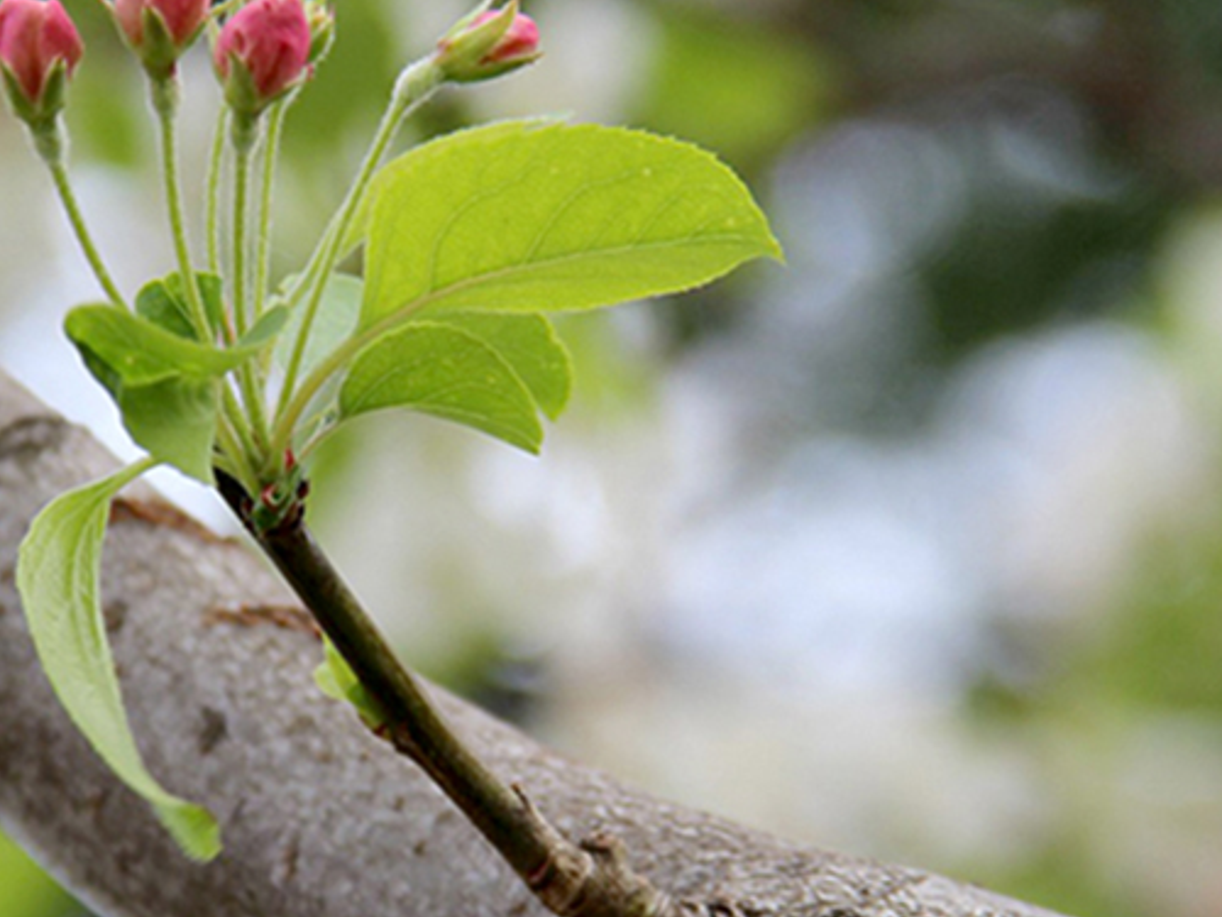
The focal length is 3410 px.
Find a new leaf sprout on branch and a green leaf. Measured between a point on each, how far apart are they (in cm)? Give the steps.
New leaf sprout on branch: at (340, 328), depth: about 28.6 cm
Green leaf: at (553, 218), depth: about 27.4 cm
Difference in the image plane: about 1.9 cm
Depth difference = 28.6 - 27.4 = 1.2 cm
Distance = sqrt(difference in the image plane^2 + depth difference^2) = sqrt(1.9^2 + 1.2^2) = 2.2 cm
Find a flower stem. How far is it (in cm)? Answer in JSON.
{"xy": [470, 778], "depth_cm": 26.2}
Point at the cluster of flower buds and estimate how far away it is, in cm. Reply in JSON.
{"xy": [243, 40], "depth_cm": 28.0}
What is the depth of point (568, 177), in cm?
27.2
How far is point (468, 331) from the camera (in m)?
0.276
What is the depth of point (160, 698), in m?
0.312
